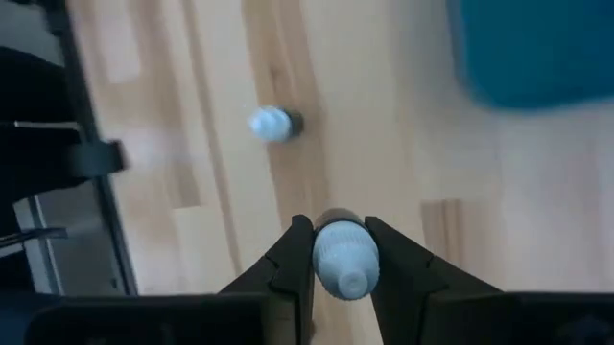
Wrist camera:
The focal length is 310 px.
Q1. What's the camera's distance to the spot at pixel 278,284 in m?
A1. The camera is 0.062m from the spot at pixel 278,284.

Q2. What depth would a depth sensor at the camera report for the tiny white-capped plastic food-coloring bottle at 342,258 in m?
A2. Looks like 0.076m.

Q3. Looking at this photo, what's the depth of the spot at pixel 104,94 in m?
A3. Looks like 0.241m.

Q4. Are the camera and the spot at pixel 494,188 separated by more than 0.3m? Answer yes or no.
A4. no

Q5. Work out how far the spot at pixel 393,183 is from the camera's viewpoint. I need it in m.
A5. Depth: 0.188m.

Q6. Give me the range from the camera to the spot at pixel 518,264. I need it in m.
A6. Its depth is about 0.174m.

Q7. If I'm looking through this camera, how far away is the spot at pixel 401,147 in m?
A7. Roughly 0.183m.

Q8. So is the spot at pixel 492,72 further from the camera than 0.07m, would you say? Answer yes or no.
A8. yes

